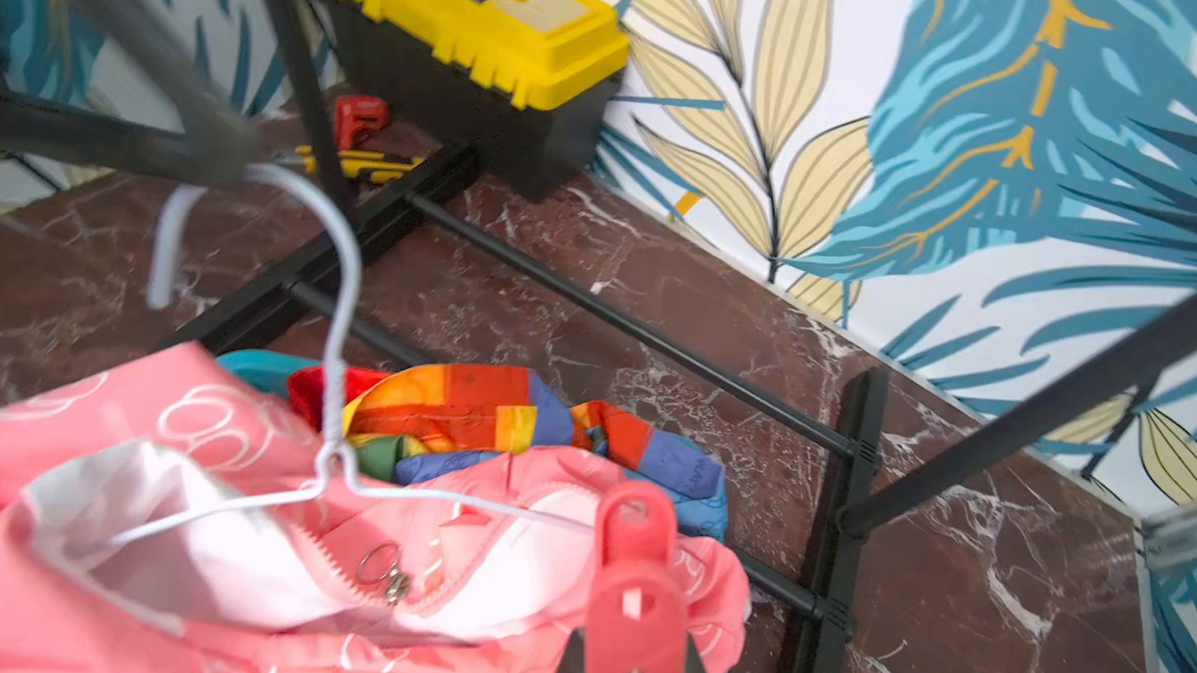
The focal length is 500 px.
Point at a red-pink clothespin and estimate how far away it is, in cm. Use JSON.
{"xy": [635, 627], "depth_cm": 7.0}
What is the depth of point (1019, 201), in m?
0.490
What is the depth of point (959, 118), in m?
0.478
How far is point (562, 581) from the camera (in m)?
0.243
